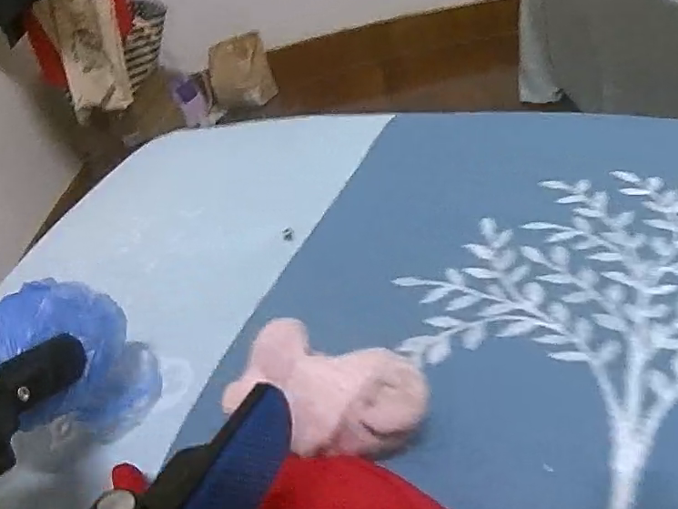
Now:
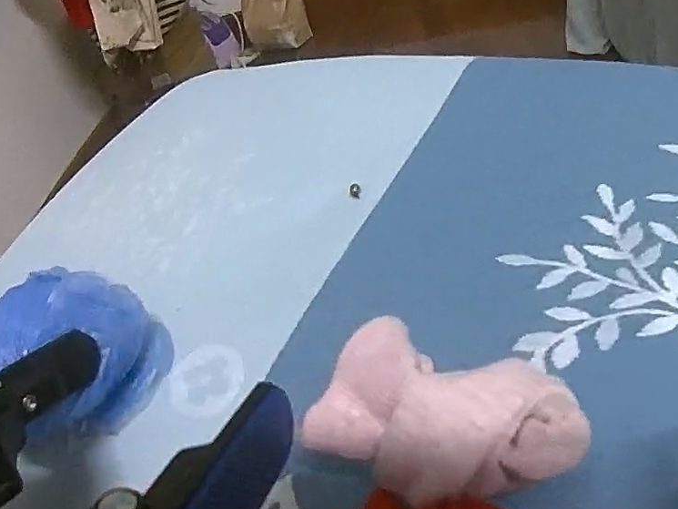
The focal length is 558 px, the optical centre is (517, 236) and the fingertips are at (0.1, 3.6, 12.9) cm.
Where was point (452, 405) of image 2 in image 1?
[325, 375]
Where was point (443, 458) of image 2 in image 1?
[316, 414]
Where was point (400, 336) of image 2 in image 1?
[297, 331]
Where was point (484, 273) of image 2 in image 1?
[381, 294]
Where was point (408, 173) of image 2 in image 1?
[330, 217]
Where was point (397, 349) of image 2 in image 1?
[292, 339]
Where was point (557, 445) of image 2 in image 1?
[402, 405]
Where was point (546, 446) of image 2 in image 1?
[393, 406]
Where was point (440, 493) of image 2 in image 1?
[315, 443]
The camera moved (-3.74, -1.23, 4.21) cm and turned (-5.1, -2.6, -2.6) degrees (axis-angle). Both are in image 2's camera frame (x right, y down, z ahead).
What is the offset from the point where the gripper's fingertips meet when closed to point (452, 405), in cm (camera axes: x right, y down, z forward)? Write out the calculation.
In image 1: (325, 375)
Lens distortion: too large to triangulate
Depth by eye ≈ 11.8 cm
Right of the camera = (x - centre x) × depth / focal length = (452 - 517) × 11.8 / 558 = -1.4 cm
Down from the camera = (y - centre y) × depth / focal length = (405 - 236) × 11.8 / 558 = 3.6 cm
Offset = (right, down, depth) - fingertips = (-1.4, 3.6, 11.8) - (0.1, 3.6, 12.9) = (-1.5, 0.0, -1.1) cm
Between the fingers? yes
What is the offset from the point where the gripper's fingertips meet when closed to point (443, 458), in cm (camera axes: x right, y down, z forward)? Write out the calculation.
In image 1: (316, 414)
Lens distortion: noticeable, but triangulation still works here
With the camera's turn undone = (316, 414) rotated by (5.1, 2.6, 2.6) degrees = (342, 350)
Disparity in y = 350 - 458 = -108 px
Pixels from centre = 350 - 236 = 114 px
Depth = (focal length × move down - pixels from centre × move ahead) / disparity = (558 × (-1.23) - 114 × 4.21) / (-108) = (-686.34 - 479.94) / (-108) = -1166.28 / (-108) = 10.8 cm
Right of the camera ≈ -1.5 cm
Down from the camera ≈ 4.6 cm
Offset = (right, down, depth) - fingertips = (-1.5, 4.6, 10.8) - (0.1, 3.6, 12.9) = (-1.6, 1.0, -2.1) cm
Between the fingers? yes
